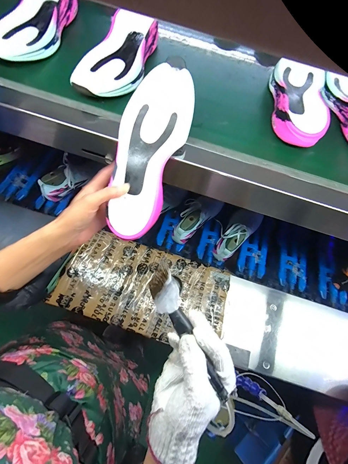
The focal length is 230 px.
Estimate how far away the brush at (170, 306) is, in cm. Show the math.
Edge pixels: (162, 263), (223, 404)
Real size across the line of sight ≈ 17.4 cm
Size in the image = sqrt((223 - 162)^2 + (404 - 263)^2) = 154 px
Distance from the camera = focal length * real size / size in the image = 230 * 17.4 / 154 = 26.0 cm
